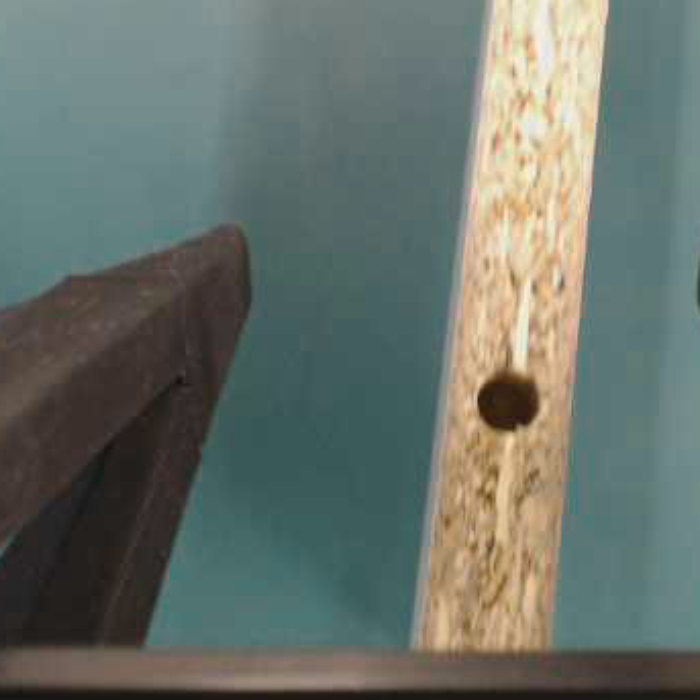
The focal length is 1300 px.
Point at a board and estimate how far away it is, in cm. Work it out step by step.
Location: (556, 37)
Edges: (466, 184), (590, 195)
Span in pixels = √((590 - 466)² + (195 - 184)²) = 124 px
Actual span ≈ 1.7 cm
Depth = focal length × actual span / span in pixels = 1300 × 1.7 / 124 = 17.8 cm
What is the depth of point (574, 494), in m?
0.205
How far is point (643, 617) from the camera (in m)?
0.201
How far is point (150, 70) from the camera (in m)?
0.222
